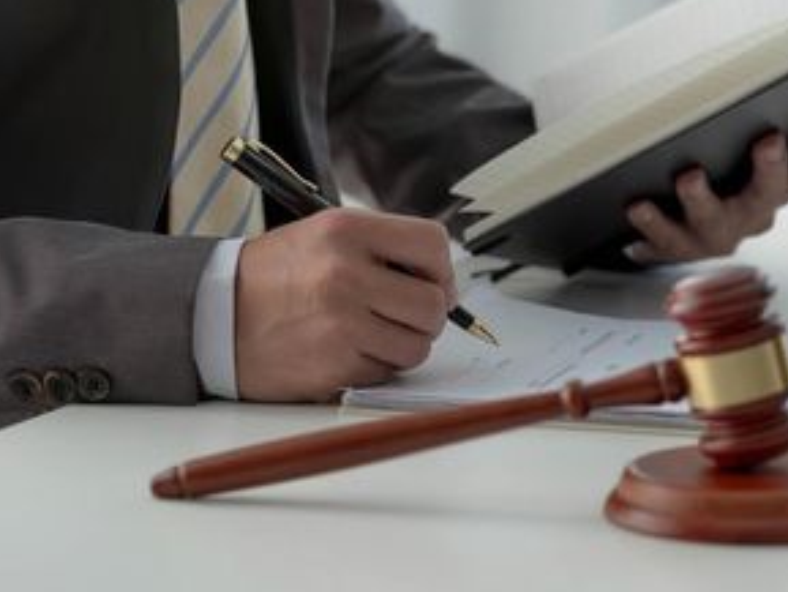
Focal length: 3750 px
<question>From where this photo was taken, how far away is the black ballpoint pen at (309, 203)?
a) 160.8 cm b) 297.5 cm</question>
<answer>a)</answer>
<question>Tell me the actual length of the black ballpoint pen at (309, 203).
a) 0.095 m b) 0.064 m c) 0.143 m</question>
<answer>c)</answer>
